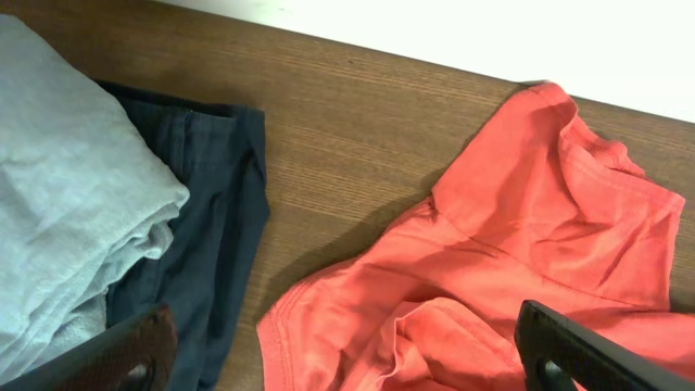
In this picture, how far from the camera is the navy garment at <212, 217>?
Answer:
about 10.0 inches
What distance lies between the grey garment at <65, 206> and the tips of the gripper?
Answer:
about 7.3 inches
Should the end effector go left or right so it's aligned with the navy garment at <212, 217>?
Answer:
left
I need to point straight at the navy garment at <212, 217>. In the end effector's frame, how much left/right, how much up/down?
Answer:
left 3.8 inches and down 2.1 inches
